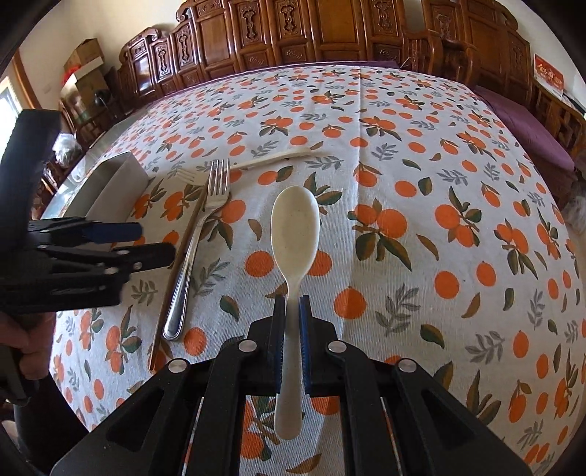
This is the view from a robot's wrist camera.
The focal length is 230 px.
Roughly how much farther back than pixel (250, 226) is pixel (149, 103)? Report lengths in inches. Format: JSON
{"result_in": 40.4}
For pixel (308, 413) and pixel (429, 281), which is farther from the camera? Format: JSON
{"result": "pixel (429, 281)"}
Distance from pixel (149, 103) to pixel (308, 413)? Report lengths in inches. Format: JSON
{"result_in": 77.6}
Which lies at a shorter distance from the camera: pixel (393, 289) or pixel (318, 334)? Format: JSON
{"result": "pixel (318, 334)"}
